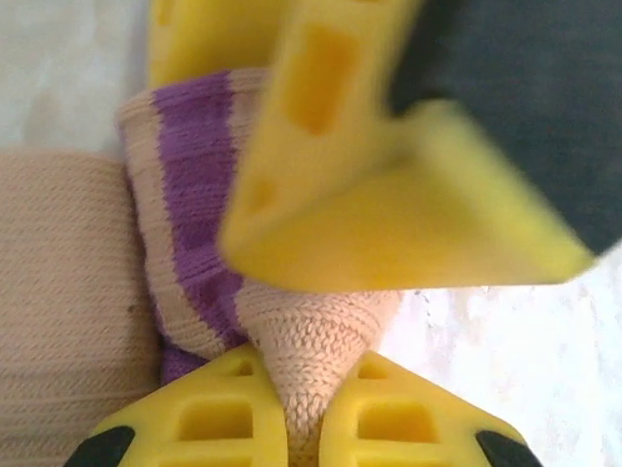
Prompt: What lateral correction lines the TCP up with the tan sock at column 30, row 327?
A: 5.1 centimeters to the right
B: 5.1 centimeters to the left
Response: B

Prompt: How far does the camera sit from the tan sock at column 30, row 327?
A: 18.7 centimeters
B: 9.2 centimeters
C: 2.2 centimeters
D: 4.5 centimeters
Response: B

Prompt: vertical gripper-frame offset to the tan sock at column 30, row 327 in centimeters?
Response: 1.0 centimeters up.

